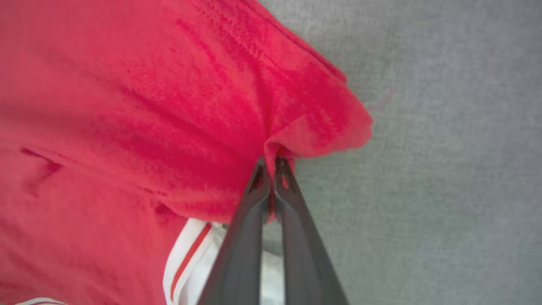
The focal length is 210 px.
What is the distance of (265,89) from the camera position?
4.36 inches

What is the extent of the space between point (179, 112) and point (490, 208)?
0.193m

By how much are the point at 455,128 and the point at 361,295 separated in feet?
0.404

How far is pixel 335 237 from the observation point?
129 mm

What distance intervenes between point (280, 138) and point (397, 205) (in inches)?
3.16

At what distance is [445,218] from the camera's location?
121mm

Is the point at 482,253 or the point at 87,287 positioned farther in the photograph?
the point at 87,287

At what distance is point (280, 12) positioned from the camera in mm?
103

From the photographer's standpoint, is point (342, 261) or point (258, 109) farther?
point (342, 261)

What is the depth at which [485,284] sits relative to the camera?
131 mm

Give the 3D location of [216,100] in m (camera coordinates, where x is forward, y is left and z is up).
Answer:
(0.115, 0.030, 0.028)

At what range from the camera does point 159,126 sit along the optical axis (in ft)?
0.402

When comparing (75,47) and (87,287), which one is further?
(87,287)

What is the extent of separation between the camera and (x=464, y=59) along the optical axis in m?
0.100

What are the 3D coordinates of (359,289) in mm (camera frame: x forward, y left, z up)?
(139, -61, -95)

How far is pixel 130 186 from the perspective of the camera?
12.6 centimetres

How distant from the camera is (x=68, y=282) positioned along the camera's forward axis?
0.148 m

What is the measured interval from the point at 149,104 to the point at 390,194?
15.1 cm

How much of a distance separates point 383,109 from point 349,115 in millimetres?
19

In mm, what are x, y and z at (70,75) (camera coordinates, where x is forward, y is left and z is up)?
(120, 122, 46)

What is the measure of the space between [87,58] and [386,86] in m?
0.170
